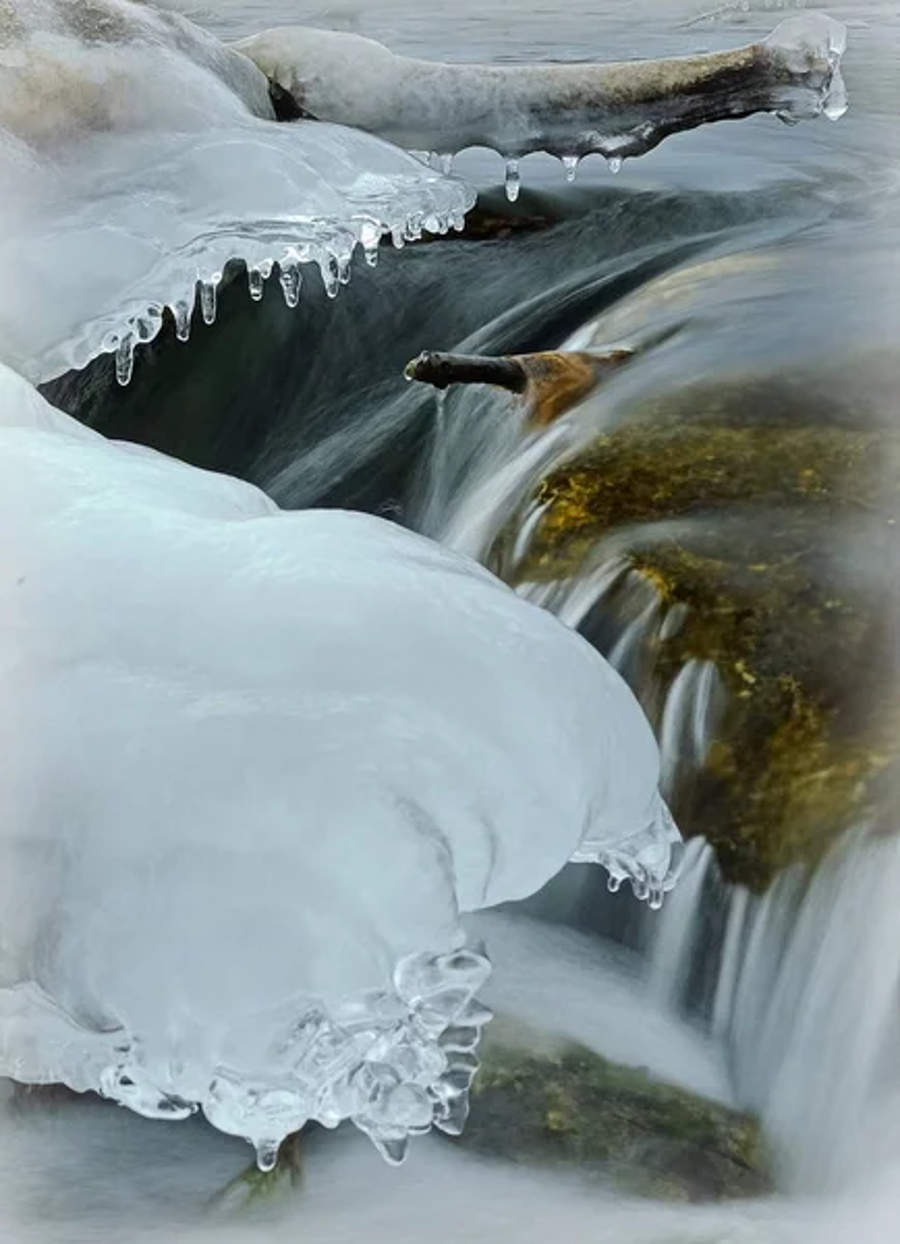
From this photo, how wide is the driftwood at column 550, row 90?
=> Approximately 0.2 ft.
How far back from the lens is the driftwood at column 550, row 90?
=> Approximately 5.5 ft.
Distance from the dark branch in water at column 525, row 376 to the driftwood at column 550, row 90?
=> Approximately 0.8 ft.
